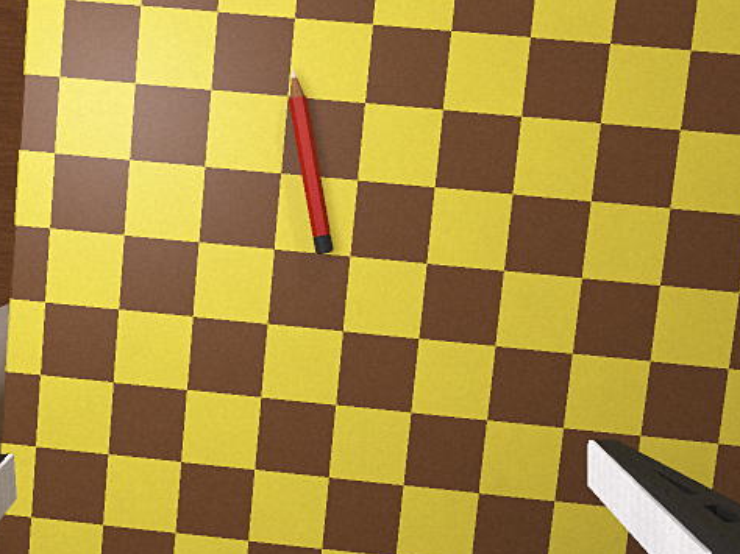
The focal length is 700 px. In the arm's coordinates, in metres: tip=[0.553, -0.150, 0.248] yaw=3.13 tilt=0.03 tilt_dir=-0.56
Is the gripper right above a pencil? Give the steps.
Pencil: at (309, 167)
Spot straight below the gripper: (305, 262)
Error right in the image: about 0.003 m
Error up in the image: about 0.055 m
Image right, in the arm's axes = (cos(yaw), sin(yaw)) = (cos(3.13), sin(3.13)) = (-1.000, 0.012)
Image up, in the arm's axes = (-sin(yaw), cos(yaw)) = (-0.012, -1.000)
Move = error right * image right + error up * image up = 0.003 * (-1.000, 0.012) + 0.055 * (-0.012, -1.000) = (-0.004, -0.055) m
Target = tip + move = (0.553, -0.150) + (-0.004, -0.055) = (0.549, -0.205) m
Length of the move = sqrt((-0.004)^2 + (-0.055)^2) = 0.055 m
Lined up (within 0.02 m)? 0.055 >= 0.02, so no
